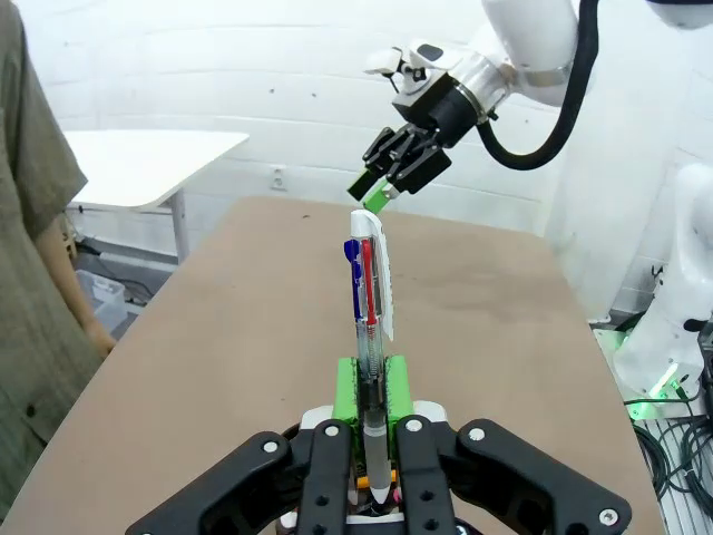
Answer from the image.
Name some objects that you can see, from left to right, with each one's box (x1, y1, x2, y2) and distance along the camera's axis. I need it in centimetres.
white table: [65, 130, 248, 263], 86.2 cm
clear plastic bin: [76, 270, 128, 332], 166.6 cm
white wall outlet: [270, 165, 287, 192], 177.0 cm

